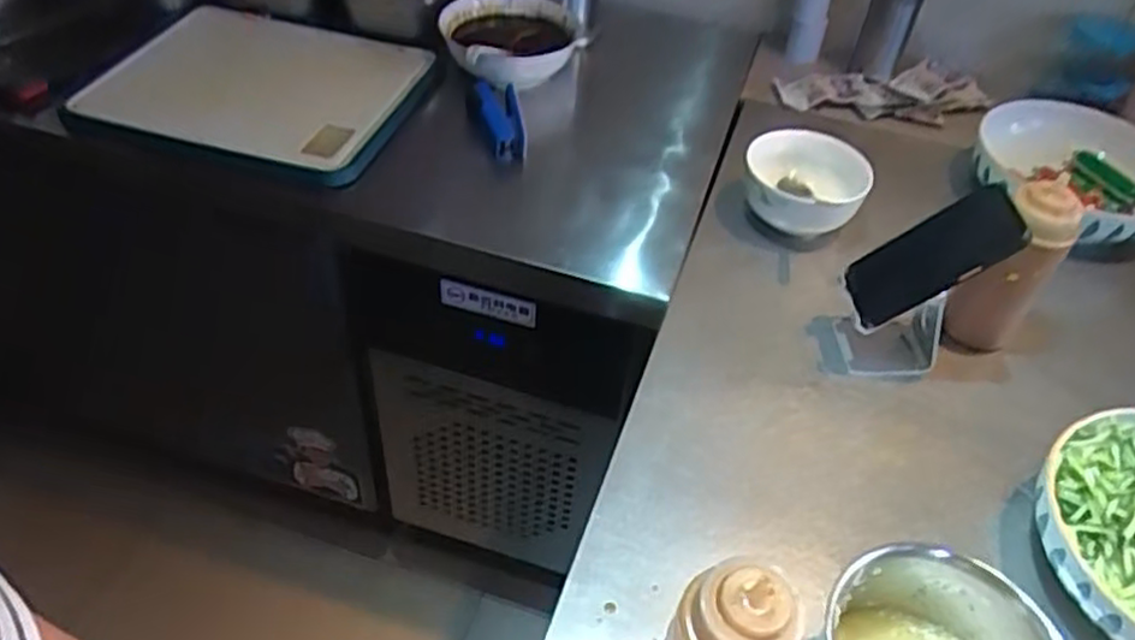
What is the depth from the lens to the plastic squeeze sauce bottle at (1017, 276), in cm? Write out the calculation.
Opposite edges: (1065, 176), (956, 345)
Actual span parallel to the image plane ~ 18.0 cm
Span in pixels = sqrt((1065 - 956)**2 + (345 - 176)**2) = 201 px
Focal length ~ 830 px
Depth = focal length * actual span / span in pixels = 830 * 18.0 / 201 = 74.3 cm
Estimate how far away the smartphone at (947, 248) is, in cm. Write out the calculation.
Opposite edges: (851, 301), (1018, 211)
Actual span parallel to the image plane ~ 16.2 cm
Span in pixels = sqrt((1018 - 851)**2 + (301 - 211)**2) = 190 px
Depth = focal length * actual span / span in pixels = 830 * 16.2 / 190 = 70.8 cm
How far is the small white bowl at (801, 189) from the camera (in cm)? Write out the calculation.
Opposite edges: (744, 182), (874, 182)
Actual span parallel to the image plane ~ 14.1 cm
Span in pixels = 874 - 744 = 130 px
Depth = focal length * actual span / span in pixels = 830 * 14.1 / 130 = 90.0 cm
